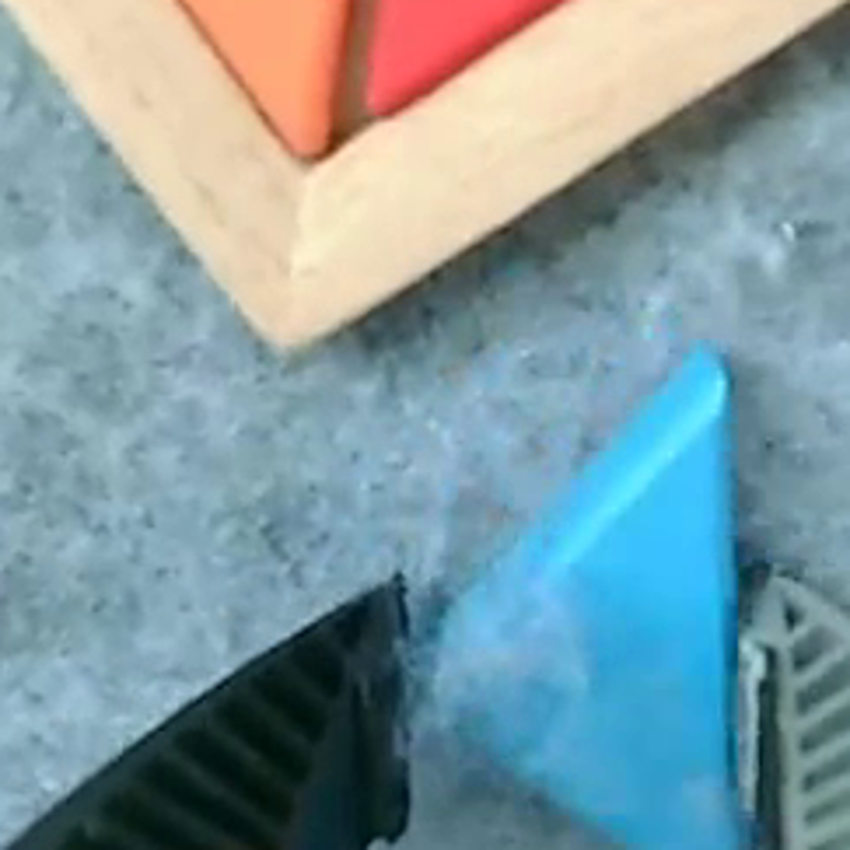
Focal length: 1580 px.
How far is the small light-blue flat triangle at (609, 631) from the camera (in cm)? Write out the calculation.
True size ≈ 2.3 cm
Edges: (434, 637), (734, 628)
Apparent size = sqrt((734 - 434)^2 + (637 - 628)^2) = 300 px
Depth = focal length * true size / apparent size = 1580 * 2.3 / 300 = 12.1 cm
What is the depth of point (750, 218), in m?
0.109
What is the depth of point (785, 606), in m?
0.113
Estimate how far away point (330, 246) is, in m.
0.103
